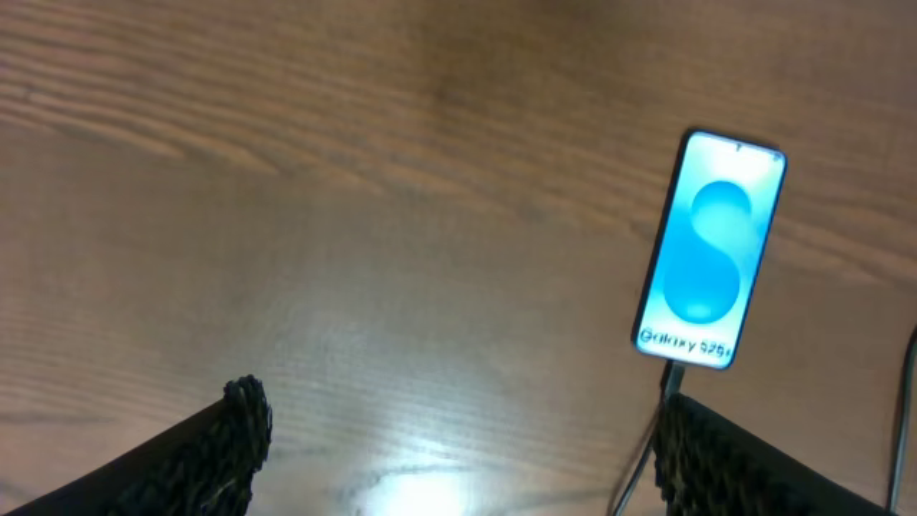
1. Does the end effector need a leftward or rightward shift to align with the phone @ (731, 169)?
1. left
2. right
2
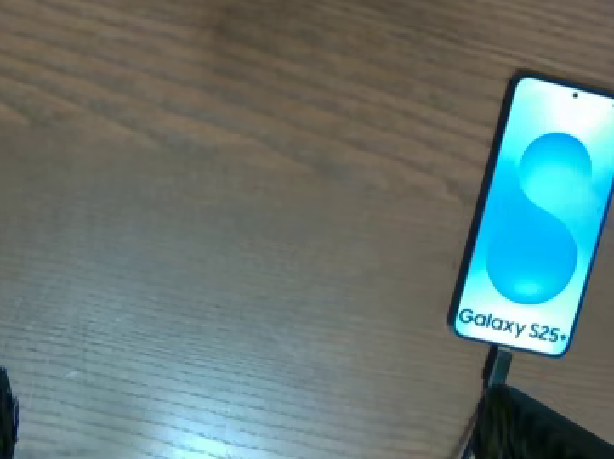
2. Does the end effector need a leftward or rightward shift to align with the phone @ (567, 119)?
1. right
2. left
1
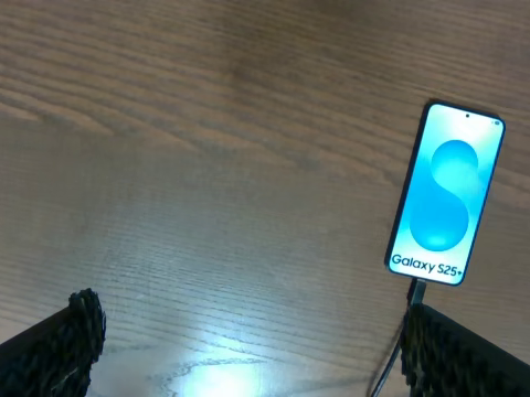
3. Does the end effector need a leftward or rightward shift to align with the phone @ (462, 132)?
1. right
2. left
1
